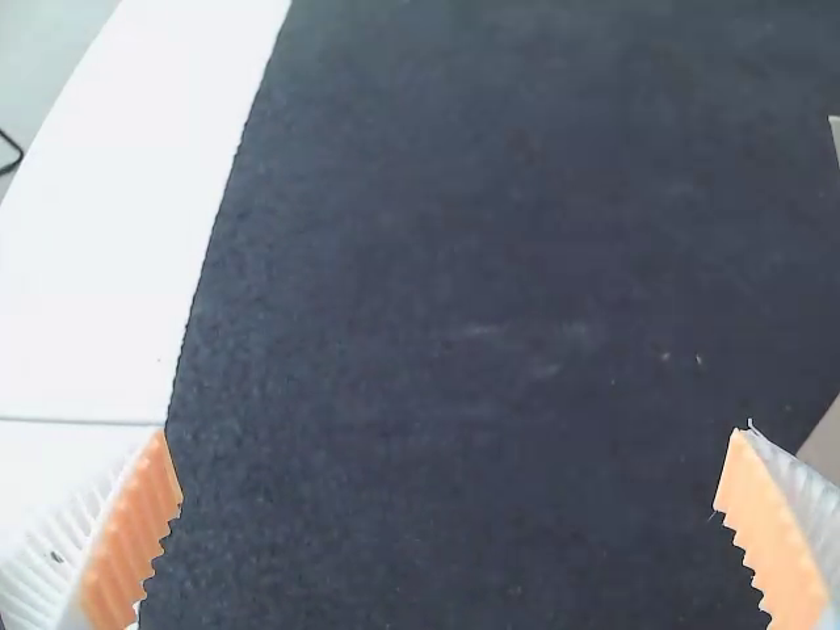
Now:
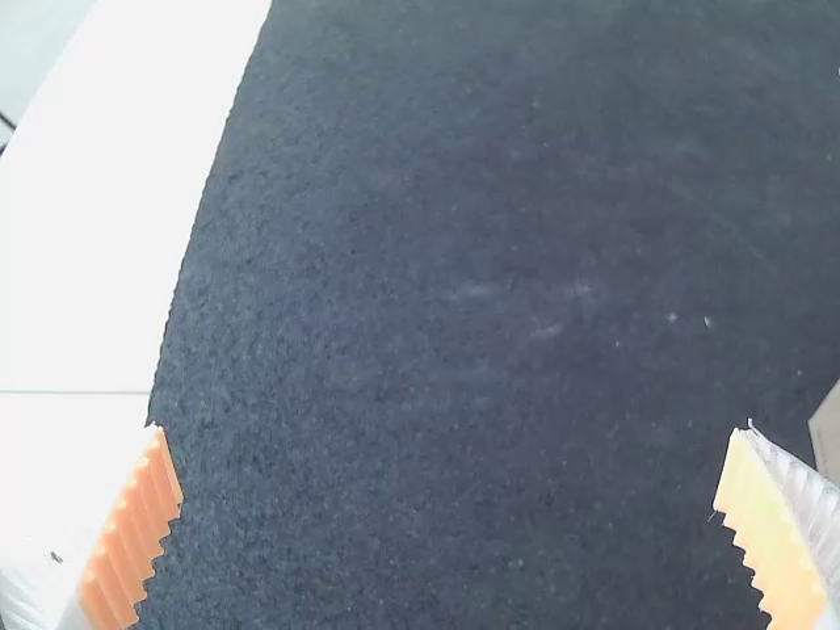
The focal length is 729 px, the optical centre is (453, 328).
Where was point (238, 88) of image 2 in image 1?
[245, 125]
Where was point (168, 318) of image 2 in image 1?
[181, 353]
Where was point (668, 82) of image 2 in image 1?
[666, 121]
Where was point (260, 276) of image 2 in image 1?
[270, 313]
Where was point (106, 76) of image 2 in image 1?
[115, 107]
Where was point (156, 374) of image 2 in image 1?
[170, 407]
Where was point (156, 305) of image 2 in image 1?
[169, 339]
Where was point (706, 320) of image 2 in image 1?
[698, 359]
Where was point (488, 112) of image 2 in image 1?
[491, 153]
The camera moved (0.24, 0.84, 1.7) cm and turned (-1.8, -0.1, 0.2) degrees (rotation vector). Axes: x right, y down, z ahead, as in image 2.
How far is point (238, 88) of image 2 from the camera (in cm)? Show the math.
In image 1: (245, 125)
Lens distortion: too large to triangulate
Depth ≈ 51.7 cm
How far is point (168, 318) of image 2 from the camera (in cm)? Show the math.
In image 1: (181, 353)
Lens distortion: too large to triangulate
Depth ≈ 40.1 cm
